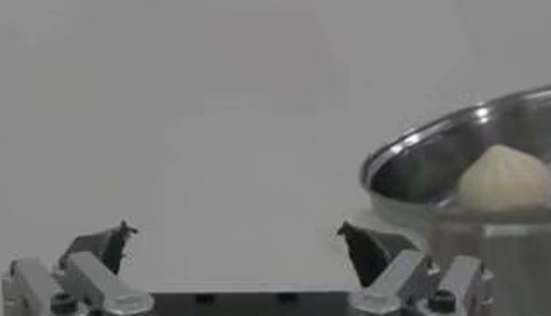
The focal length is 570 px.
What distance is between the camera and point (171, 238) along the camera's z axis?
2.260 feet

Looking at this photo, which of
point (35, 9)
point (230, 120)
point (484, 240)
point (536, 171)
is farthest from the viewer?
point (230, 120)

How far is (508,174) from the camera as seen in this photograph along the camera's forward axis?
47.0 centimetres

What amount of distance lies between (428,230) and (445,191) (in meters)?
0.171

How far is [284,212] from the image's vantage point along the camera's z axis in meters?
0.713

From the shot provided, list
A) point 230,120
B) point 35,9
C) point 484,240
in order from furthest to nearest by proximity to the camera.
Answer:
point 230,120
point 35,9
point 484,240

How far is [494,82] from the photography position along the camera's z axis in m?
0.734

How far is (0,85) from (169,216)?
0.246 metres

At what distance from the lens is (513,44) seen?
729 millimetres

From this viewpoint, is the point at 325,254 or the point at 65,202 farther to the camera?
the point at 325,254

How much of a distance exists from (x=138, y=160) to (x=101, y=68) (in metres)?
0.115

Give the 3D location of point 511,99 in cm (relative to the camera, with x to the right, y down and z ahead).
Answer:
(20.9, -5.3, 53.5)

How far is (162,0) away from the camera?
62.8cm

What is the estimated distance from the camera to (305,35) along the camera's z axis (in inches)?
26.47

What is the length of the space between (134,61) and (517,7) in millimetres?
468

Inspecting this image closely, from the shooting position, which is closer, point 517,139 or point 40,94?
point 517,139

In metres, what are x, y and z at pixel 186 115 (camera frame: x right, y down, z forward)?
(-0.105, -0.050, 0.661)

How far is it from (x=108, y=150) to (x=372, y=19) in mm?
348

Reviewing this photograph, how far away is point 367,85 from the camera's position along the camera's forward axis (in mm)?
702

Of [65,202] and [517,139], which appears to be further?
[65,202]

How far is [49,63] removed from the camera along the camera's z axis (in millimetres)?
614

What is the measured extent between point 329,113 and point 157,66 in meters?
0.213

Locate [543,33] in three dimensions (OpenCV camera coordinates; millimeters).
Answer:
(327, -154, 733)
